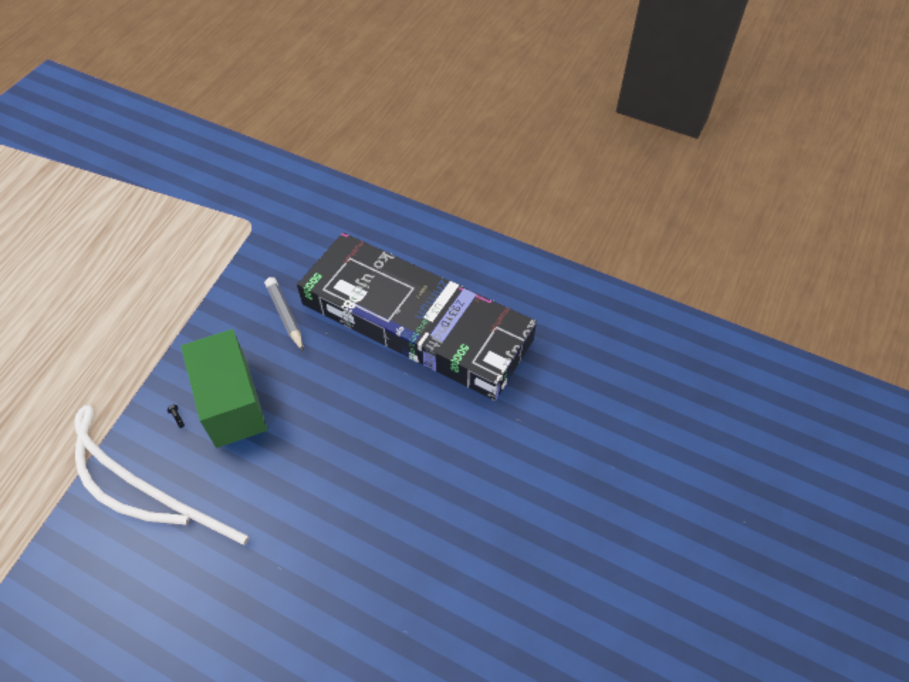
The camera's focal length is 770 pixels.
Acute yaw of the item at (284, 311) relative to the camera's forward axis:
26 deg
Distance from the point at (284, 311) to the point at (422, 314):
12.7 centimetres
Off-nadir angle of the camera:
34 deg
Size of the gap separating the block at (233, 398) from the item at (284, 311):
4.1 centimetres
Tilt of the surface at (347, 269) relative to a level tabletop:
0 deg
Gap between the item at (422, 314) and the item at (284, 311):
1.2 centimetres
